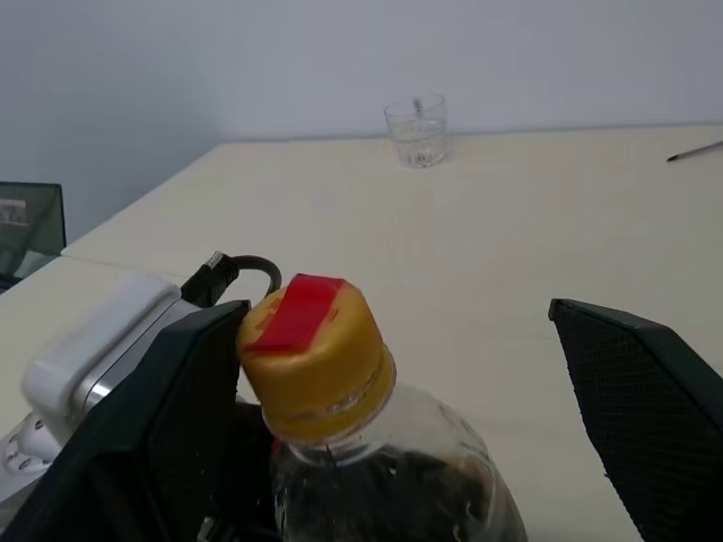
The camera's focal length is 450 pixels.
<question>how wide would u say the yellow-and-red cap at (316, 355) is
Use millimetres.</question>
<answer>The span of the yellow-and-red cap at (316, 355) from edge to edge is 27 millimetres.</answer>
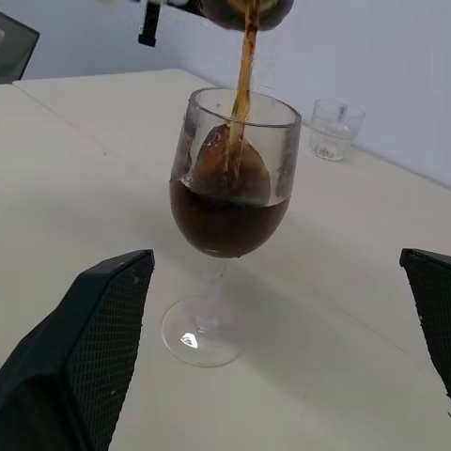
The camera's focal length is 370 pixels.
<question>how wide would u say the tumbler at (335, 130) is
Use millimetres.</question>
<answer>The span of the tumbler at (335, 130) from edge to edge is 72 millimetres.</answer>
